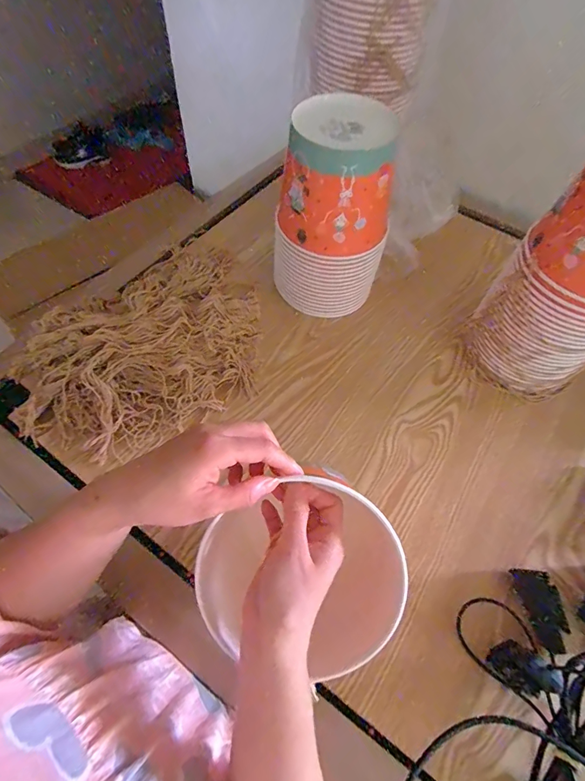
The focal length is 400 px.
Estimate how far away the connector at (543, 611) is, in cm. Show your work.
Edge pixels: (524, 569), (563, 654)
True span ≈ 9.8 cm
Apparent span = √((563 − 524)² + (654 − 569)²) = 94 px
Depth = focal length × true span / apparent span = 400 × 9.8 / 94 = 41.7 cm
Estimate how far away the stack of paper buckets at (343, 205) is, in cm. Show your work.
Edge pixels: (346, 93), (320, 318)
True span ≈ 30.9 cm
Apparent span = √((346 − 320)² + (318 − 93)²) = 226 px
Depth = focal length × true span / apparent span = 400 × 30.9 / 226 = 54.7 cm
